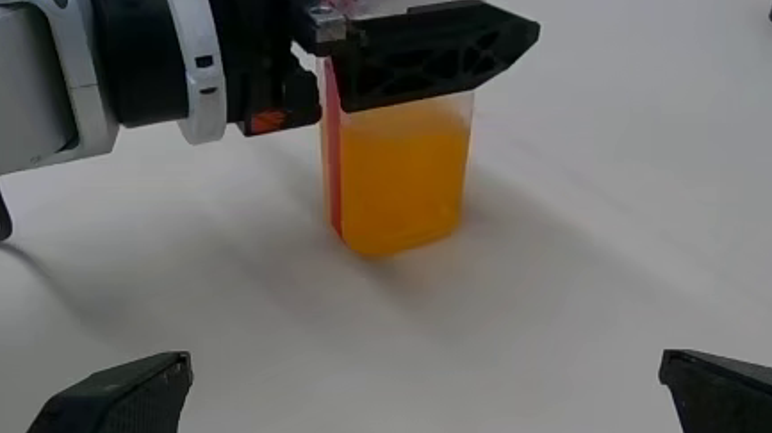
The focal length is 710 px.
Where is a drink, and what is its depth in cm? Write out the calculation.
Location: (398, 182)
Edge pixels: (323, 175), (464, 175)
Size in pixels = 464 − 323 = 141 px
Physical size ≈ 5.9 cm
Distance = focal length × physical size / size in pixels = 710 × 5.9 / 141 = 29.7 cm
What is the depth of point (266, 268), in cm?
29.6
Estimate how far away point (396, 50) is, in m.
0.222
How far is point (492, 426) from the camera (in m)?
0.234
